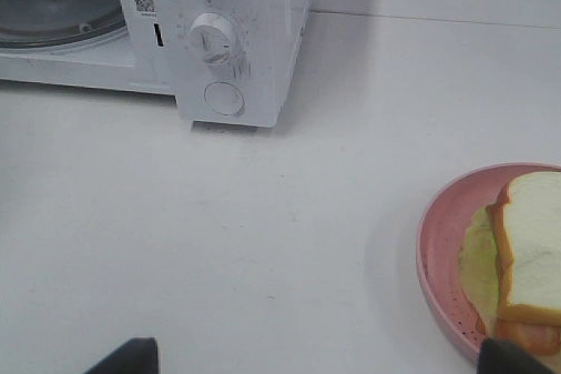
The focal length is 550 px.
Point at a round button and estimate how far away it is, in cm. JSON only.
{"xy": [223, 97], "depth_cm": 50.1}
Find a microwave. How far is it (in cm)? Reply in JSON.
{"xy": [217, 49], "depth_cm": 44.5}
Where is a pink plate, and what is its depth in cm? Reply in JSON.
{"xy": [447, 216], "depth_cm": 45.3}
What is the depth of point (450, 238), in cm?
44.5
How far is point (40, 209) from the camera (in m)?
0.476
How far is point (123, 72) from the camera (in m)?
0.499
